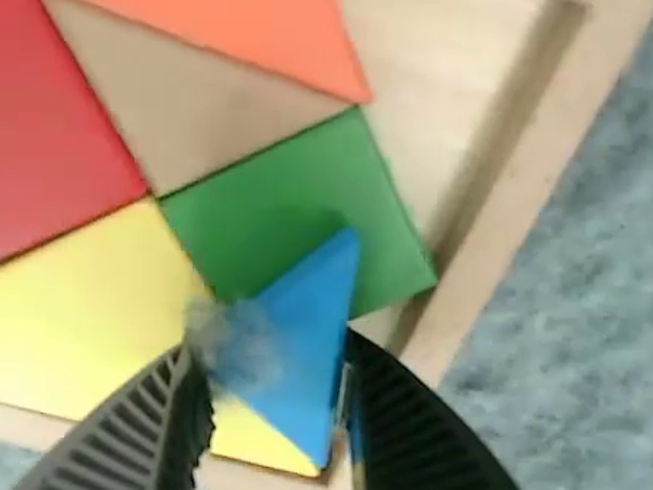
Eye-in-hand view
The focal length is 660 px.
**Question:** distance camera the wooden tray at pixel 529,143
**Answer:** 107 millimeters.

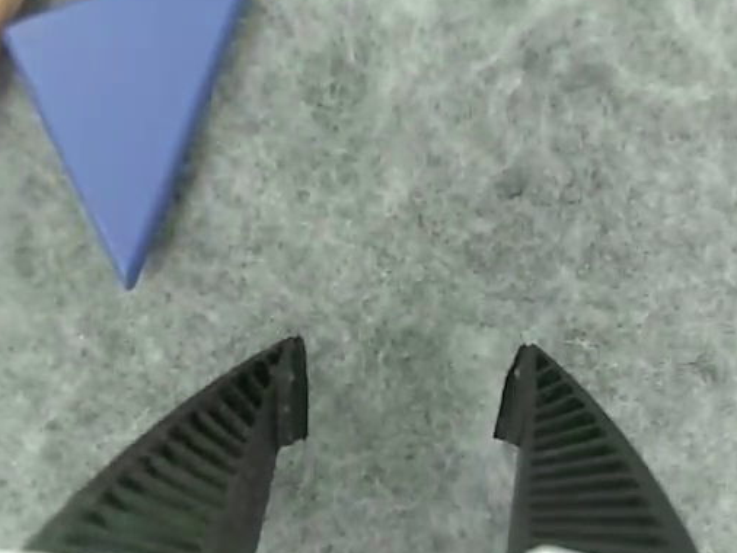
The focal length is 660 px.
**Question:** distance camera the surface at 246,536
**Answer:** 94 millimeters.

